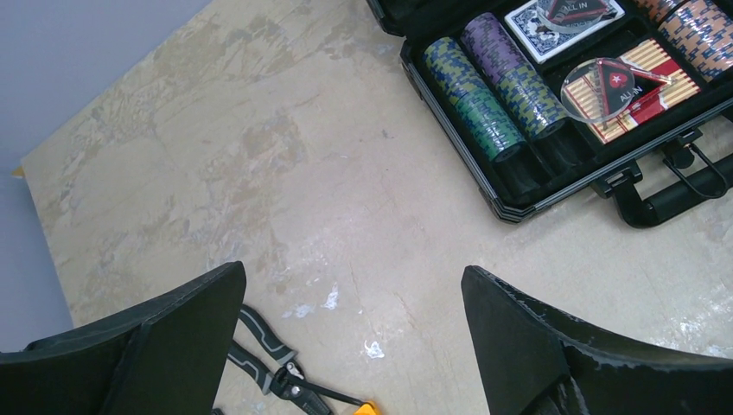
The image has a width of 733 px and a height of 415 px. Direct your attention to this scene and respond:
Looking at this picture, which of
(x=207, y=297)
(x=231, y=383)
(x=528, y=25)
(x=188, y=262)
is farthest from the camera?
(x=188, y=262)

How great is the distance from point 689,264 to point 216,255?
488mm

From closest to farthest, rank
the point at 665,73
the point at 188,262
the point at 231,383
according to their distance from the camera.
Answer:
the point at 665,73
the point at 231,383
the point at 188,262

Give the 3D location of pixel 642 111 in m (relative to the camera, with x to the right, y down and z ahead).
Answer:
(0.245, -0.088, 0.333)

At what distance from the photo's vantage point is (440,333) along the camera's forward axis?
371 mm

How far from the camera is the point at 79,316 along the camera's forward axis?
0.491 meters

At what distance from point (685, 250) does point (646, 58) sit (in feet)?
0.586

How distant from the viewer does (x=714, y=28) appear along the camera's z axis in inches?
12.40

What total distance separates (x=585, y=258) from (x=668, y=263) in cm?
6.8

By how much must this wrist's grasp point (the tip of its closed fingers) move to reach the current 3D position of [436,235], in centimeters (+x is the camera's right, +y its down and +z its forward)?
(7.5, 0.3, 24.1)

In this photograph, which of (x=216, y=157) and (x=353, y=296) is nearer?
(x=353, y=296)

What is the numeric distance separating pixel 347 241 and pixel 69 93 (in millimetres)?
476

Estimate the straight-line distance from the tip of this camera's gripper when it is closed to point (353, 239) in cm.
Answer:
26.4

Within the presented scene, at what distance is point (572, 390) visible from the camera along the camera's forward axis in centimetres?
6.8

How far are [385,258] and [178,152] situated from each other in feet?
1.046

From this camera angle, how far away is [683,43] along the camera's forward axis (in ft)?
1.082

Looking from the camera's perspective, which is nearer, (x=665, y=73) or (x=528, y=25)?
(x=665, y=73)

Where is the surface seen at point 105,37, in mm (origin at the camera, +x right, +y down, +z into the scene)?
(-362, -233, 501)

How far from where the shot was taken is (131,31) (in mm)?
512

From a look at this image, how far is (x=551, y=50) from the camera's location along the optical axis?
1.206 feet

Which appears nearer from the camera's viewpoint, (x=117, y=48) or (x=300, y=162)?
(x=300, y=162)

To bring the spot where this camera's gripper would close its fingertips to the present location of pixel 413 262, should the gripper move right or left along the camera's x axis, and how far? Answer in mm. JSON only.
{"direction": "right", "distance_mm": 52}

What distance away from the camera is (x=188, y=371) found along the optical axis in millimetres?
102

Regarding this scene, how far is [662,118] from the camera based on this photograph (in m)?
0.325

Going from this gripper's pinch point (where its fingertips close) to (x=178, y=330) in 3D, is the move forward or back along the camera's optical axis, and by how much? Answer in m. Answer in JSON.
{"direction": "back", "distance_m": 0.053}

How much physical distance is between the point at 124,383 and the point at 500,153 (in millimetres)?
332

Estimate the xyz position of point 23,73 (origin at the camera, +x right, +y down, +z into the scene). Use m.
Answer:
(-0.456, -0.178, 0.485)
